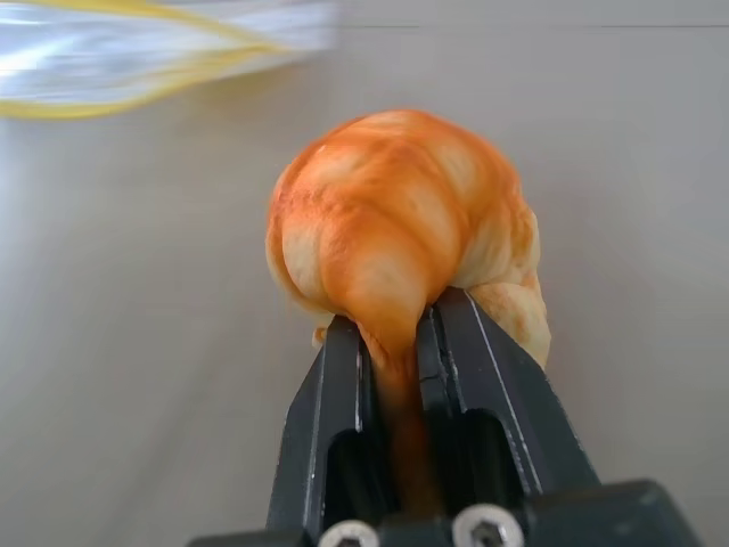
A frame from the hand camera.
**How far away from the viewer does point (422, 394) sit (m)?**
0.064

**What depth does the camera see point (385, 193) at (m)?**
0.073

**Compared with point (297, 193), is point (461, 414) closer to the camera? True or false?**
True.

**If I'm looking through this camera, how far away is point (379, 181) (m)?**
0.074

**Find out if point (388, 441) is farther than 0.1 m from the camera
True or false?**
False.

